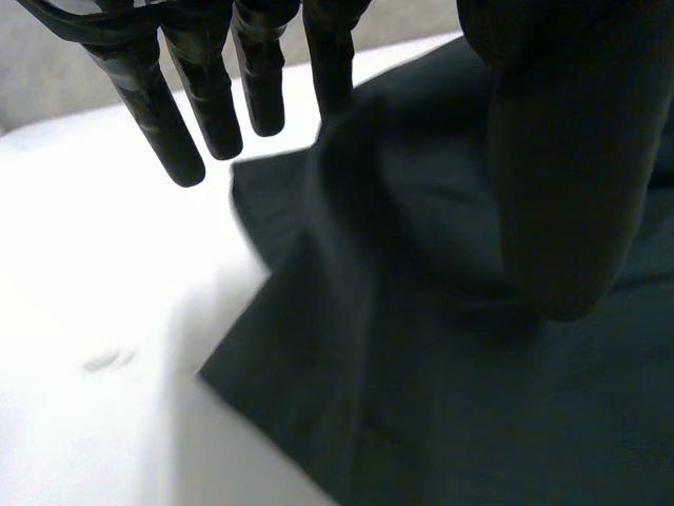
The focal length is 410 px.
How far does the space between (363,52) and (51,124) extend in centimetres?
51.4

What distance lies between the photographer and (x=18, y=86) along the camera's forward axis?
616 millimetres

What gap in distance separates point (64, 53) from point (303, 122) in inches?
15.08

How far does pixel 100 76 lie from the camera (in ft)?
2.071

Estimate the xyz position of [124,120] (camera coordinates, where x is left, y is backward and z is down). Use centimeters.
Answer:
(31.8, -61.2, -20.3)

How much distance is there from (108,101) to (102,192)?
0.255 m

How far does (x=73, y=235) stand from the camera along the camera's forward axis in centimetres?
43.3

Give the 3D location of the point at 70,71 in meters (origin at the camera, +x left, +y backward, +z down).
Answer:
(0.405, -0.620, -0.281)

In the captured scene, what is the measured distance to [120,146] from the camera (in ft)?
1.841

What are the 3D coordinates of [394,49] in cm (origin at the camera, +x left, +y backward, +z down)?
(-9.5, -69.1, -34.9)

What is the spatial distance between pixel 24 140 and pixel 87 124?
0.299ft

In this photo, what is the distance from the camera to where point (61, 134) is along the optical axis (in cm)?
60.8

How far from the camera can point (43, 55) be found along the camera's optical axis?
1.973ft

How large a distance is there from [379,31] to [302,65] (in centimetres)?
14.4

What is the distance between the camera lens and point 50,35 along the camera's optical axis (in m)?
0.590

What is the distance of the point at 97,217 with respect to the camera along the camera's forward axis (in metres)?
0.452

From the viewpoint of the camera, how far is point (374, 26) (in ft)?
2.260
